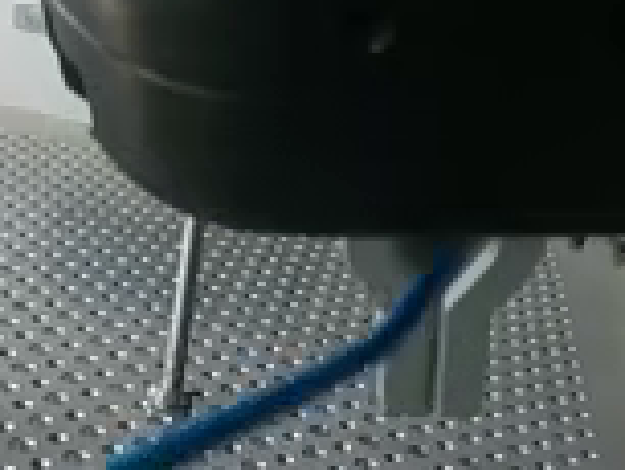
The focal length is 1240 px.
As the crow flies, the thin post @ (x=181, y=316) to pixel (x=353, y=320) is 0.147 m.
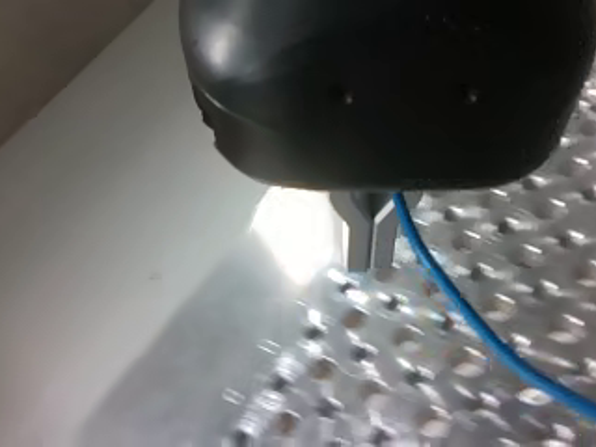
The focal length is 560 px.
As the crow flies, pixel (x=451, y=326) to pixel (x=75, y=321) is 1.283 m.
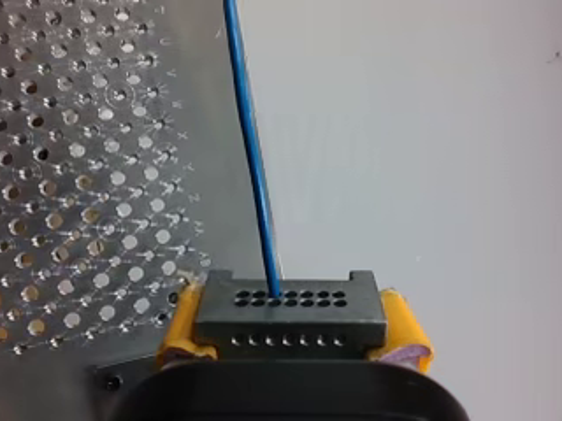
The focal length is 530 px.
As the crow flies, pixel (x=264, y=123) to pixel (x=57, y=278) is 0.161 m.
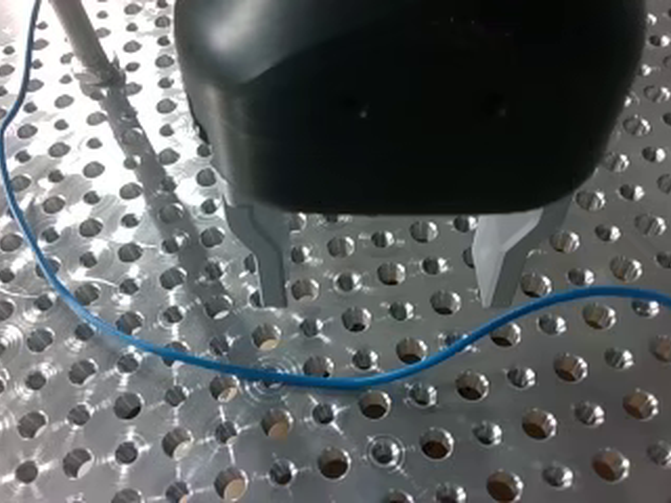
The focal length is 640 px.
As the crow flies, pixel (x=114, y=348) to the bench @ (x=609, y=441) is 0.148 m.
